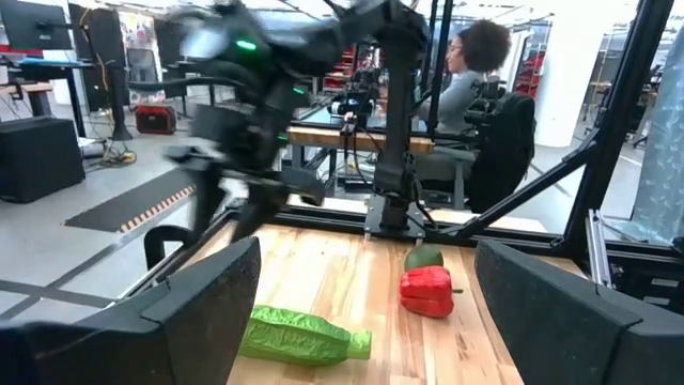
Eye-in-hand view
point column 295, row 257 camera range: 2.1ft
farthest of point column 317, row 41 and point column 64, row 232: Point column 64, row 232
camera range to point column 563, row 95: 13.6ft
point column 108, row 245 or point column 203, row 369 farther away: Point column 108, row 245
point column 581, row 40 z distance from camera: 12.9ft
